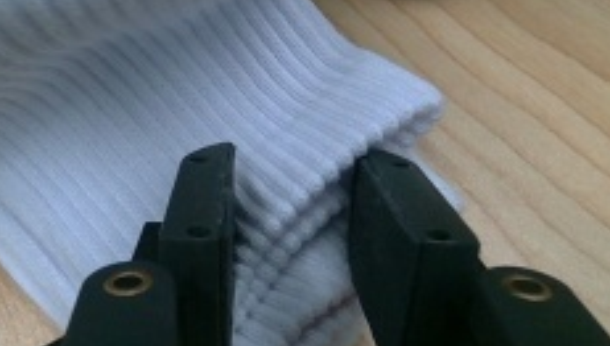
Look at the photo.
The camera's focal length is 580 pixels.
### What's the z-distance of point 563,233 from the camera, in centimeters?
approx. 12.8 centimeters

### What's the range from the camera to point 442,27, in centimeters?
approx. 15.2 centimeters

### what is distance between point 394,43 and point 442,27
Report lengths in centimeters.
approx. 1.4 centimeters

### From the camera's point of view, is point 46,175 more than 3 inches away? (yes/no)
yes

